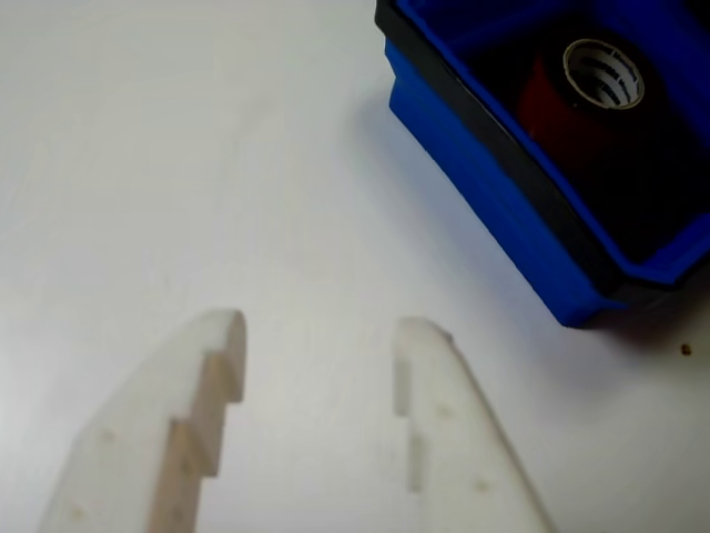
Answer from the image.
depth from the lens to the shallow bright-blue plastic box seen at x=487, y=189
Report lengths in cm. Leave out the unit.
27.6

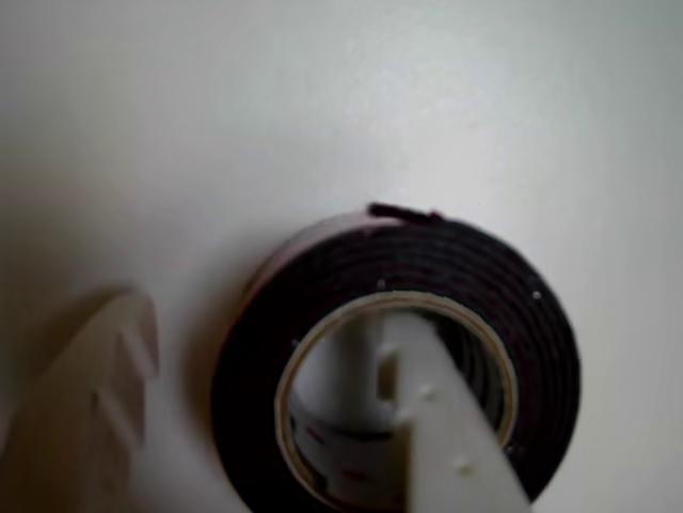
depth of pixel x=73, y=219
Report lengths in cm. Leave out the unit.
12.1

